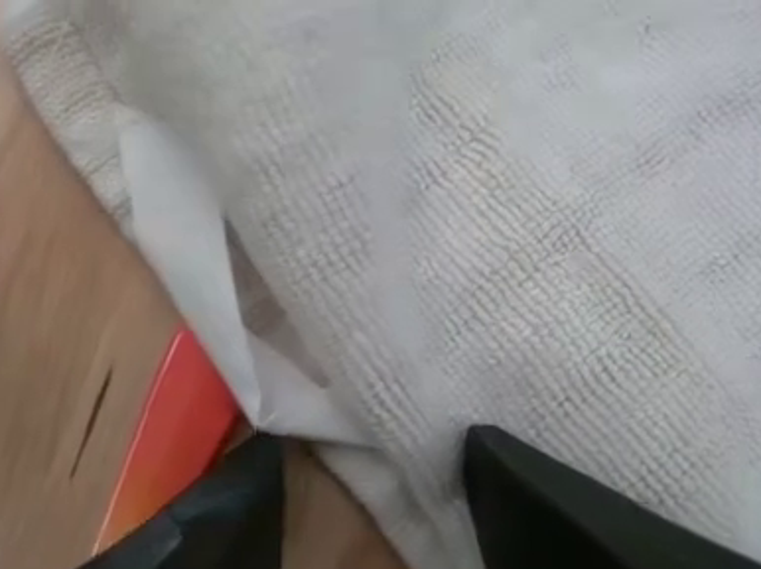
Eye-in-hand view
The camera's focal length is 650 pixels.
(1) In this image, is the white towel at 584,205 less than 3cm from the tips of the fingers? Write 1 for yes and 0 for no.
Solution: 0
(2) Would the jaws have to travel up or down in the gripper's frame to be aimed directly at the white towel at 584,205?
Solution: up
